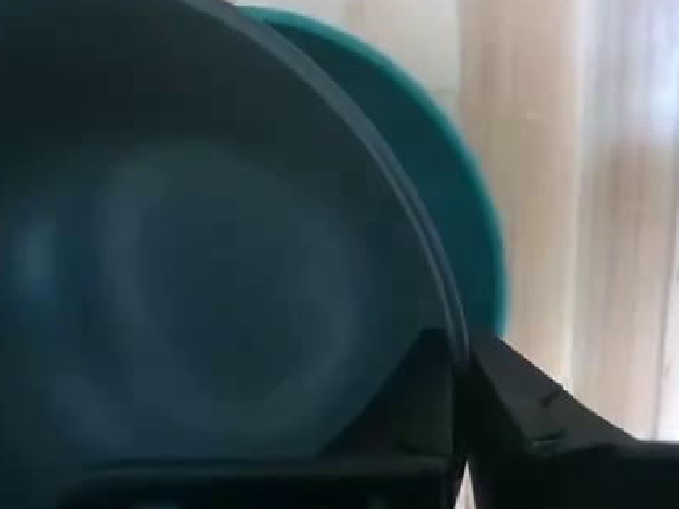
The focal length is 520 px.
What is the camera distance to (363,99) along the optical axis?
0.19 meters

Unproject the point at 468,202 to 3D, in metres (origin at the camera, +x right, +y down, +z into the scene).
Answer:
(0.048, -0.019, 0.192)

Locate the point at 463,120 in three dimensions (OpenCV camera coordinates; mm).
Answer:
(47, -50, 193)

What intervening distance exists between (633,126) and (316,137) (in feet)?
0.40

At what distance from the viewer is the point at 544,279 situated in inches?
7.82

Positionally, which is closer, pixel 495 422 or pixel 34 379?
pixel 495 422

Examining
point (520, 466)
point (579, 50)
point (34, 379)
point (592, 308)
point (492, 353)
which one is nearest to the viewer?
point (520, 466)

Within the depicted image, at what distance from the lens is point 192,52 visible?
11.3 centimetres

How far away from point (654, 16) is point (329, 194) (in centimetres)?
12.9

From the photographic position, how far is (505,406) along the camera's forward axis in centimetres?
6.9

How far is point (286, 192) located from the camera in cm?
13.0

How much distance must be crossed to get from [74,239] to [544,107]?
0.15 m

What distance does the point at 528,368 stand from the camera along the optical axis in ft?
0.27

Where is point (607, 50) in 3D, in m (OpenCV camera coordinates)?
(0.091, -0.070, 0.170)

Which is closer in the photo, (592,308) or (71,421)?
(71,421)

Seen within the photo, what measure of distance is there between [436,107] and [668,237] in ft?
0.32

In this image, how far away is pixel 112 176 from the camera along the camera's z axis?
0.450 ft

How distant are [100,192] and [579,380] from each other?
184 mm

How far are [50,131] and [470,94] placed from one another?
13.3cm

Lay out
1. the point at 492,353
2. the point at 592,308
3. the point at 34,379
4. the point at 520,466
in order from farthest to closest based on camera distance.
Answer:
the point at 592,308, the point at 34,379, the point at 492,353, the point at 520,466

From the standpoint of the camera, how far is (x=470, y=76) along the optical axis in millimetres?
188

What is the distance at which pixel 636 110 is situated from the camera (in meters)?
0.17

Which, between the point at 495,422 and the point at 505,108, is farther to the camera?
the point at 505,108
